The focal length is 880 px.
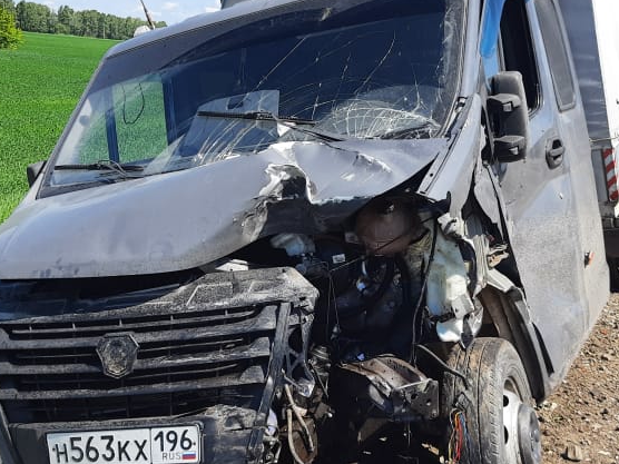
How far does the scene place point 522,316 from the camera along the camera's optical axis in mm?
3891

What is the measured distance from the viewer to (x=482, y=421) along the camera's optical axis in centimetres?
330

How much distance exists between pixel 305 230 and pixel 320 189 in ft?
0.53

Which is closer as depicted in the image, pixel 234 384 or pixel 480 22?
pixel 234 384

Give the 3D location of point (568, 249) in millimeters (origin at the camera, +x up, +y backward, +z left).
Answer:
(-94, -4767, -1387)

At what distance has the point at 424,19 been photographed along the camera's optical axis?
4.09m

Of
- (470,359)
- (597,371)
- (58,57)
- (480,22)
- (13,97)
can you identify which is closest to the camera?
(470,359)

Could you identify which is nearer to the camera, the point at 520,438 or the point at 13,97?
the point at 520,438

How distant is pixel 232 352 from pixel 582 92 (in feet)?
12.2

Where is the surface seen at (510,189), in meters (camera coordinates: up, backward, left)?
(0.19, -4.00, -0.91)

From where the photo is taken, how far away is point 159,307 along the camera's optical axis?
301 centimetres

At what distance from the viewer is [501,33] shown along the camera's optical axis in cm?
437

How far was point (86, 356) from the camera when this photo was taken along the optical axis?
3032 mm

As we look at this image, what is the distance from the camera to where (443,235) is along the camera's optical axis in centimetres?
331

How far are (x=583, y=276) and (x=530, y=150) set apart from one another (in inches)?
42.4

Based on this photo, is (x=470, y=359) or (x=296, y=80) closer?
(x=470, y=359)

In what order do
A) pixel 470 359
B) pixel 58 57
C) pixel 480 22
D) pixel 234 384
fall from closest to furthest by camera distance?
pixel 234 384 < pixel 470 359 < pixel 480 22 < pixel 58 57

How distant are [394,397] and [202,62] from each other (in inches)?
84.2

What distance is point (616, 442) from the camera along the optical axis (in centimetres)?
468

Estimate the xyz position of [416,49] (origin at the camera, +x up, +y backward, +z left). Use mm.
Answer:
(830, -4008, -487)

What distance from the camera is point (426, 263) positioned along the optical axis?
3.39 m

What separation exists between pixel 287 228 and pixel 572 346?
209 centimetres

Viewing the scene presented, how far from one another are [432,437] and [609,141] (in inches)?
124
